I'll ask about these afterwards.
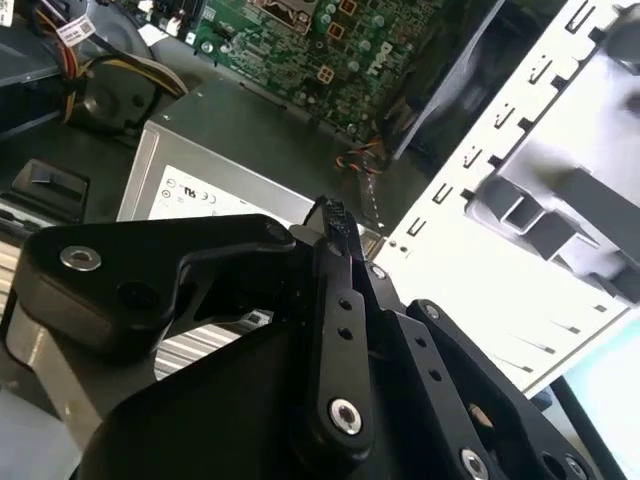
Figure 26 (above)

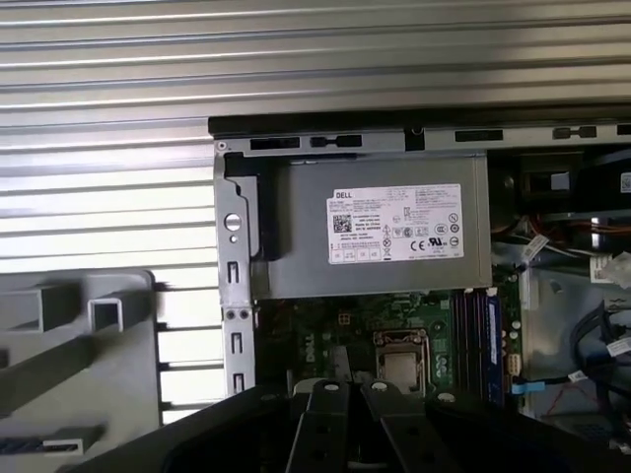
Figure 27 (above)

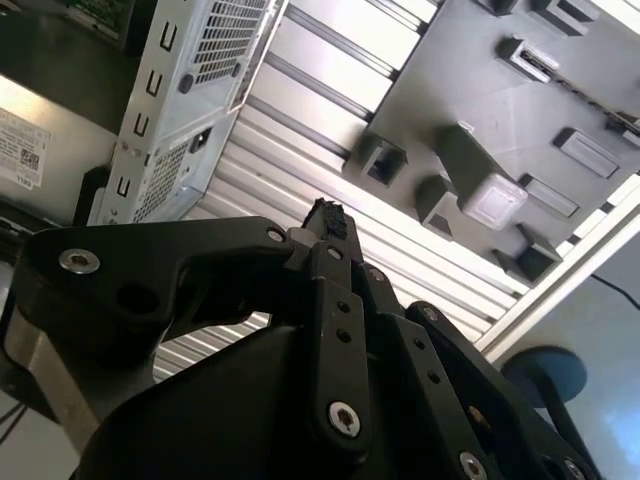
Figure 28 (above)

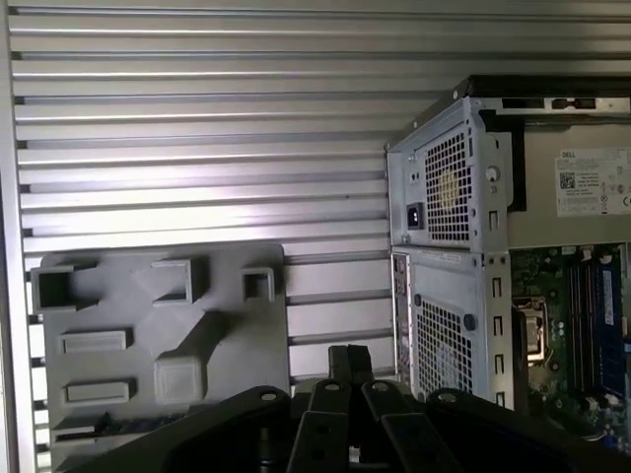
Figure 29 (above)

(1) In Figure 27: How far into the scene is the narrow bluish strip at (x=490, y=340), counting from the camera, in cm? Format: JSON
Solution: {"value_cm": 35.3}
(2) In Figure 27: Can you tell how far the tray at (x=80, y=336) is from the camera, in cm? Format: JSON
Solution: {"value_cm": 37.1}
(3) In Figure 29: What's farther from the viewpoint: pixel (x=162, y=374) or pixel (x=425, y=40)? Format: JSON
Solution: {"value": "pixel (x=425, y=40)"}
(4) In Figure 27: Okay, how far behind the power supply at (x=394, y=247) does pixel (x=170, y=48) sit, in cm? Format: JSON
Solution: {"value_cm": 14.8}
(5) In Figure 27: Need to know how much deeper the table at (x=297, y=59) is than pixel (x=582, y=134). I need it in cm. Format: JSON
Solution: {"value_cm": 15.9}
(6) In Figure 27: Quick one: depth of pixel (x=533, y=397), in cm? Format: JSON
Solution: {"value_cm": 38.7}
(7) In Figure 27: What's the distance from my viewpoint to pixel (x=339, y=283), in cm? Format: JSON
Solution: {"value_cm": 22.4}
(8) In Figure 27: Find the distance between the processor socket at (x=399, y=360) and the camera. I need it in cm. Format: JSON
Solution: {"value_cm": 36.6}
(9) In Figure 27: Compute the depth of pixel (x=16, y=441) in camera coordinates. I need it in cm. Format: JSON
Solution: {"value_cm": 37.0}
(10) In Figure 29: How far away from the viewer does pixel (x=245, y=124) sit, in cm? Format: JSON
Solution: {"value_cm": 37.1}
